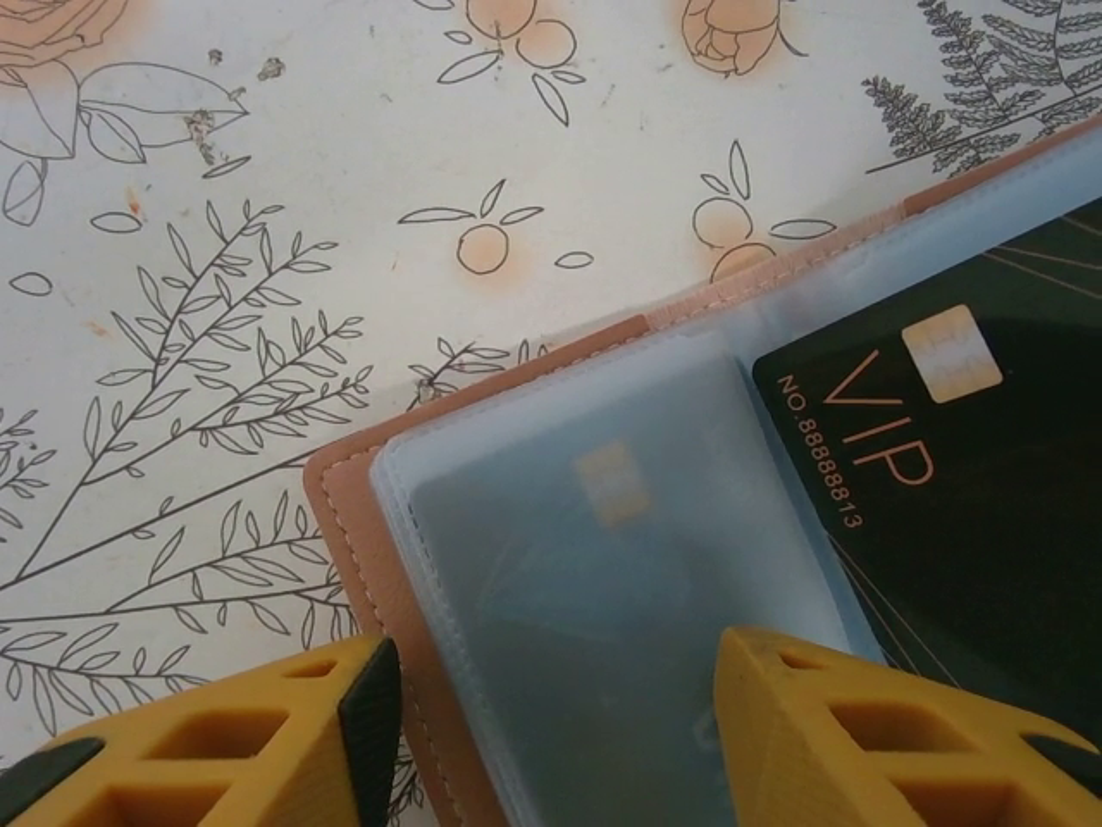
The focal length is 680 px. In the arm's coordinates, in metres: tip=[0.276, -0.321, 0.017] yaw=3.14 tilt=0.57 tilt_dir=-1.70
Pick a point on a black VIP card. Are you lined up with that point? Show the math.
Black VIP card: pixel (965, 519)
Going straight down, the gripper lands at: (557, 666)
Offset right in the image ~ 0.053 m
Offset up in the image ~ 0.019 m
Image right, in the arm's axes = (cos(yaw), sin(yaw)) = (cos(3.14), sin(3.14)) = (-1.000, 0.002)
Image up, in the arm's axes = (-sin(yaw), cos(yaw)) = (-0.002, -1.000)
Move = offset right * image right + offset up * image up = 0.053 * (-1.000, 0.002) + 0.019 * (-0.002, -1.000) = (-0.053, -0.019) m
Goal = tip + move = (0.276, -0.321) + (-0.053, -0.019) = (0.223, -0.340) m
Length of the move = sqrt((-0.053)**2 + (-0.019)**2) = 0.056 m
Lined up (within 0.02 m)? 0.056 >= 0.02, so no
